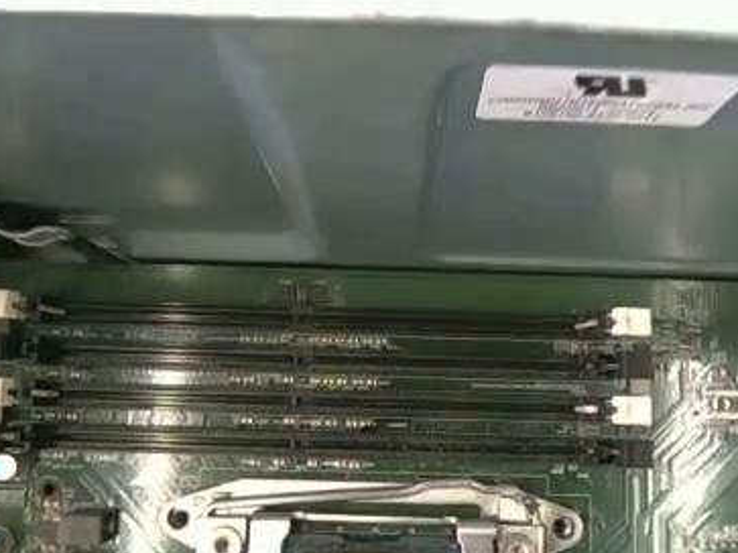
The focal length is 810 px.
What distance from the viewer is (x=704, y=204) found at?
0.140 m

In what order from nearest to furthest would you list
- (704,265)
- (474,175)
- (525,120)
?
(525,120) → (474,175) → (704,265)

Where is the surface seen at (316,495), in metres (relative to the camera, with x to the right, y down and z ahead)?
(-0.013, 0.053, 0.193)

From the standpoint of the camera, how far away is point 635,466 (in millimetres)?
188

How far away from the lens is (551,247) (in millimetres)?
183

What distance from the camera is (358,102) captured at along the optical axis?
0.337 ft

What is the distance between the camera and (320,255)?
198 millimetres

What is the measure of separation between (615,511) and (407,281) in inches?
3.02

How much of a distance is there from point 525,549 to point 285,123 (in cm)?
12.4

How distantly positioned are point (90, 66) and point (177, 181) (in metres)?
0.050

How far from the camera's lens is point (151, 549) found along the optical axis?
0.195m

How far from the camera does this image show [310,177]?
137 millimetres

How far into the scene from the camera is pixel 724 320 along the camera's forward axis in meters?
0.202

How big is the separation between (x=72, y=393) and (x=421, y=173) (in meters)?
0.115

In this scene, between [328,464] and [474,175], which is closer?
[474,175]

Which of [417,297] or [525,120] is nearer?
[525,120]

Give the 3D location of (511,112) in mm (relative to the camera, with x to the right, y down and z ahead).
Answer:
(18, -21, 104)

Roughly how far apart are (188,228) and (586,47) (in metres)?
0.121

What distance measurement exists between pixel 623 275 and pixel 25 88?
0.139 m

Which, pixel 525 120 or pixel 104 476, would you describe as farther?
pixel 104 476

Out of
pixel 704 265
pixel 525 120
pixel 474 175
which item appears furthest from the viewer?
pixel 704 265

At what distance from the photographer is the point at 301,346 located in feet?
0.660

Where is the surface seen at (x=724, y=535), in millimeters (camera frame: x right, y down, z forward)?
(88, 64, 193)
